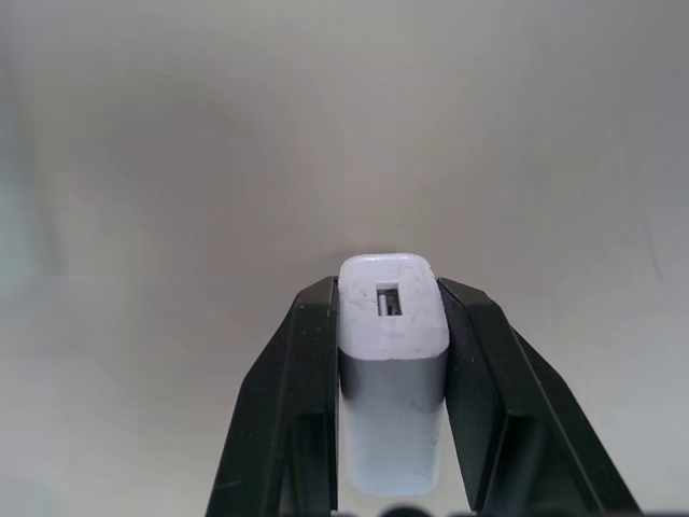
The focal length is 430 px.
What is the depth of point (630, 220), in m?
0.11
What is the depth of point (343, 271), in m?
0.09
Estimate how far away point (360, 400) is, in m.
0.08
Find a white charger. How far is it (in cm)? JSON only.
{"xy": [393, 336], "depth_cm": 7.9}
